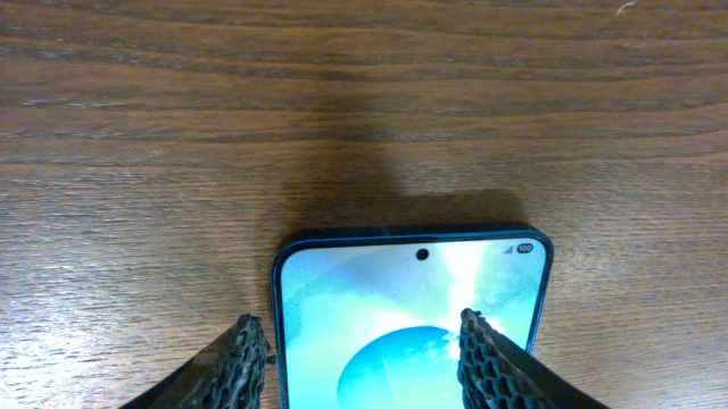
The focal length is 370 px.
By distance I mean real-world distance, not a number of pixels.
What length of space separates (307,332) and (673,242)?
0.405 feet

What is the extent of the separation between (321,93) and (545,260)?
76 mm

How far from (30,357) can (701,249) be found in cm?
20.8

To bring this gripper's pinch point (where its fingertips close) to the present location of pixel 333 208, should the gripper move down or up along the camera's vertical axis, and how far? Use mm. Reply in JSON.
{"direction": "up", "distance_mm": 33}

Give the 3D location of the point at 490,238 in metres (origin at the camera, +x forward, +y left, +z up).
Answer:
(0.098, -0.034, -0.009)

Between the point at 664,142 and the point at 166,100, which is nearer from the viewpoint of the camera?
the point at 166,100

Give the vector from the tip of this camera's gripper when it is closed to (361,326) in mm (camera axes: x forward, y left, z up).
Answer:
(6, 0, 0)

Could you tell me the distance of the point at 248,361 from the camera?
3.40 inches

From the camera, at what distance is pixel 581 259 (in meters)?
0.118

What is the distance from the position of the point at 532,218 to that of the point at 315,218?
0.064 m

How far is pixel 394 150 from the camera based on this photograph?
0.310 feet

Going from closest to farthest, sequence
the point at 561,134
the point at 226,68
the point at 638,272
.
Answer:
the point at 226,68 → the point at 561,134 → the point at 638,272

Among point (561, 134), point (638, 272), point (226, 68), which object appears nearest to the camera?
point (226, 68)

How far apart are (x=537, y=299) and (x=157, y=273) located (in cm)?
10.5

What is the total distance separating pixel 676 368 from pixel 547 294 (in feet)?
0.255

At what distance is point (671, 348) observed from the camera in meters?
0.141

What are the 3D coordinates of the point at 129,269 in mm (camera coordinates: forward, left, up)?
(93, 60, -16)

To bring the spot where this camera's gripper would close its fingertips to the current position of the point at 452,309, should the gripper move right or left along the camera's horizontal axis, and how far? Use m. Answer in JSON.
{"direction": "right", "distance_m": 0.026}

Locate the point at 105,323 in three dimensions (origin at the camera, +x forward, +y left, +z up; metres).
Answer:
(0.097, 0.069, -0.031)

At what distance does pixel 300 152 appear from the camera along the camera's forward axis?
0.091 metres

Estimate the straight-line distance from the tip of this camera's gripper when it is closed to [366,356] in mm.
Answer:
14

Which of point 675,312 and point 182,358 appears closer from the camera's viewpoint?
point 182,358

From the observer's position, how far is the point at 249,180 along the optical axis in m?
0.091

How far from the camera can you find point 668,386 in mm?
149

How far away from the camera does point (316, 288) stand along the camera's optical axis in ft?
0.312

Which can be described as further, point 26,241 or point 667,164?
point 667,164

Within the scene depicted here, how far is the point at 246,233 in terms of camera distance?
9.5 cm
